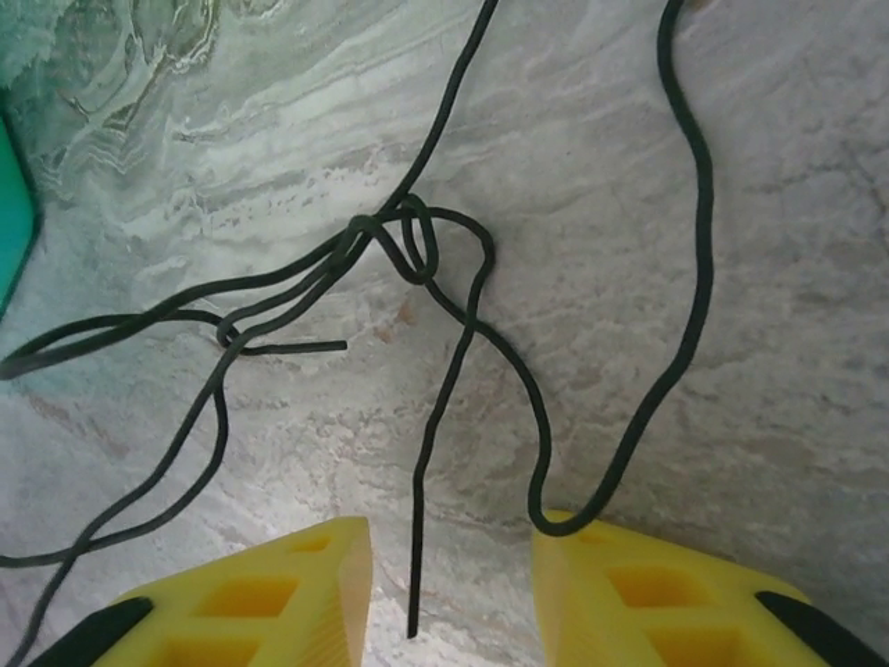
How far does the hand have to reach forward to get level with the teal basket at (17, 209) in meters? Digits only. 0.135
